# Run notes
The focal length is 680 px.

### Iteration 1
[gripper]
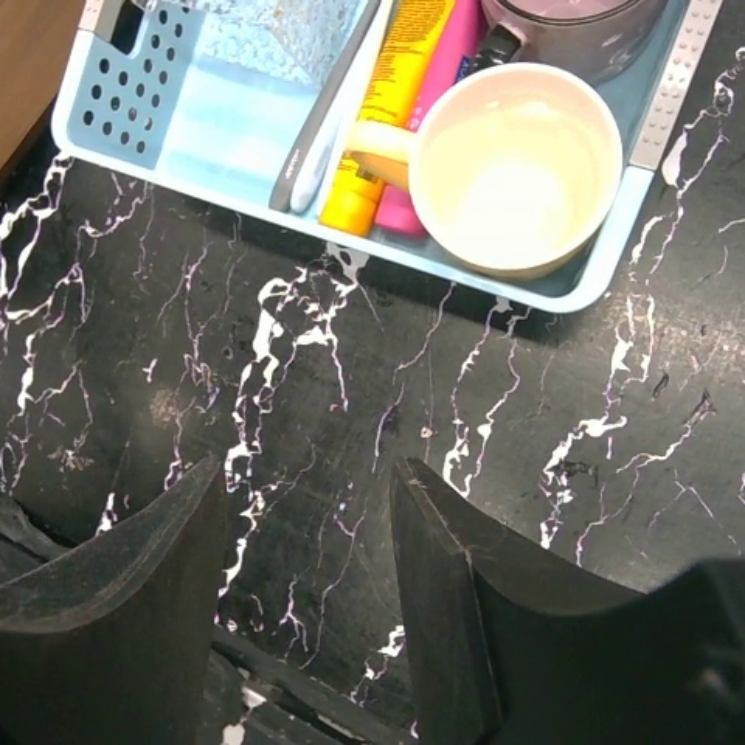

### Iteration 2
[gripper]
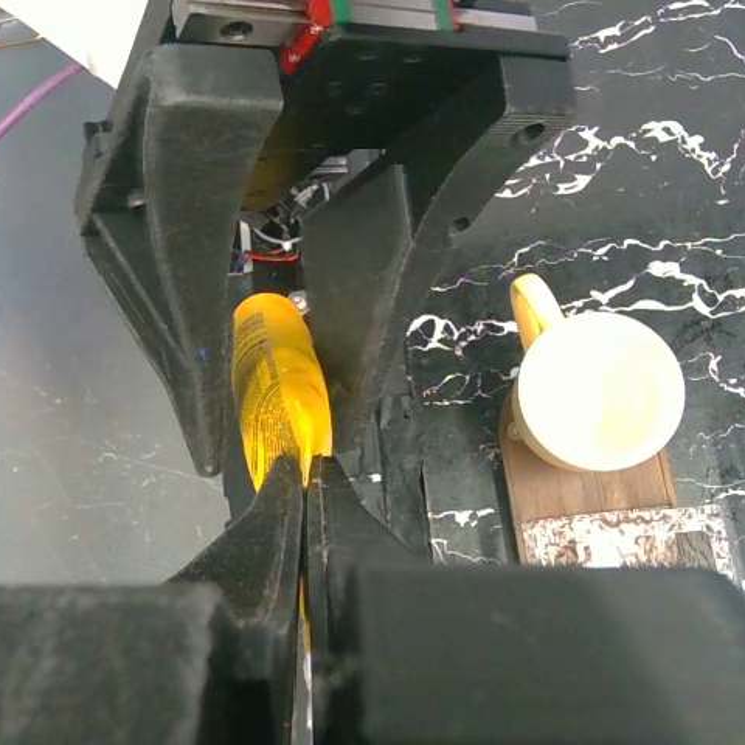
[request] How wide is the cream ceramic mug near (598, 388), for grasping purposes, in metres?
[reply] approx. 0.081 metres
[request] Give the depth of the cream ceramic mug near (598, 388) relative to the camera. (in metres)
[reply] approx. 0.347 metres
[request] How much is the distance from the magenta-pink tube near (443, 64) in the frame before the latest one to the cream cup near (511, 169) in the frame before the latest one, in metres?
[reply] approx. 0.109 metres
